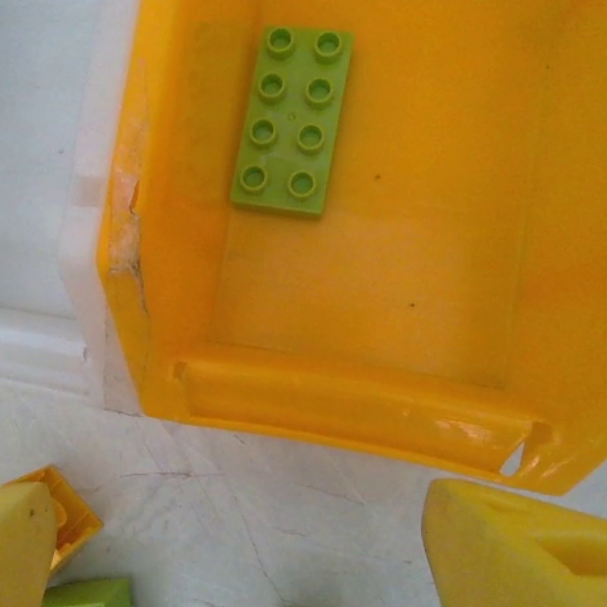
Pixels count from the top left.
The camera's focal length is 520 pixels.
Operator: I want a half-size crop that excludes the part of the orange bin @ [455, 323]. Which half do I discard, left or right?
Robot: right
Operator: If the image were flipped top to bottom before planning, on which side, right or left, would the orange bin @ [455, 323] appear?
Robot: right
